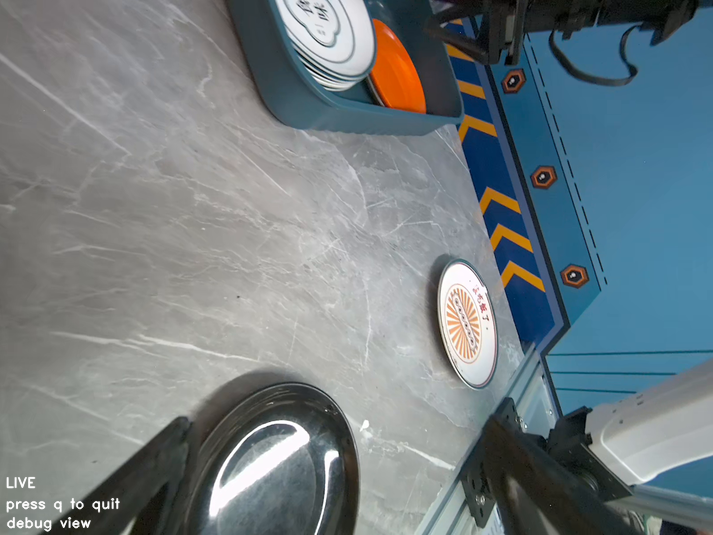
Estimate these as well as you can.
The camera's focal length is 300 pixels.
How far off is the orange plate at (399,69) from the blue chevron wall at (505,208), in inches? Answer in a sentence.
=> The distance from the blue chevron wall at (505,208) to the orange plate at (399,69) is 15.1 inches.
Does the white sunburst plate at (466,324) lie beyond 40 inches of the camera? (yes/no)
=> no
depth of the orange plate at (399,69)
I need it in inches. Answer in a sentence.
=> The orange plate at (399,69) sits 18.4 inches from the camera.
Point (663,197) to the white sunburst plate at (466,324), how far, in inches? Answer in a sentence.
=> The Euclidean distance from point (663,197) to the white sunburst plate at (466,324) measures 15.9 inches.
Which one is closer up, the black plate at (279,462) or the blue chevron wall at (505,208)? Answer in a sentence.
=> Of the two, the black plate at (279,462) and the blue chevron wall at (505,208), the one nearest the camera is the black plate.
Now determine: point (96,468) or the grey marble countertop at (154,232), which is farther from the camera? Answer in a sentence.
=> Comparing the grey marble countertop at (154,232) and point (96,468), the more distant object is the grey marble countertop at (154,232).
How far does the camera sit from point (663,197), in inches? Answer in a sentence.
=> Measured from the camera, point (663,197) is 21.3 inches away.
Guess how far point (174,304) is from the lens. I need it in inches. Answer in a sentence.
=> Looking through the camera, point (174,304) is about 7.8 inches away.
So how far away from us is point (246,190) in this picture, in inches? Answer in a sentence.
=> Relative to the camera, point (246,190) sits at a depth of 10.0 inches.
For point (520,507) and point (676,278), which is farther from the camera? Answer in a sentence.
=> Of the pair point (520,507) and point (676,278), the one farther out is point (676,278).
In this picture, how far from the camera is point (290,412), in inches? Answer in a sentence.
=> In this image, the depth of point (290,412) is roughly 9.1 inches.
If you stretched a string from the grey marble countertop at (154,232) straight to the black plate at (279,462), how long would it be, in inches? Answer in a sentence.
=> The 3D distance between the grey marble countertop at (154,232) and the black plate at (279,462) comes to 7.3 inches.
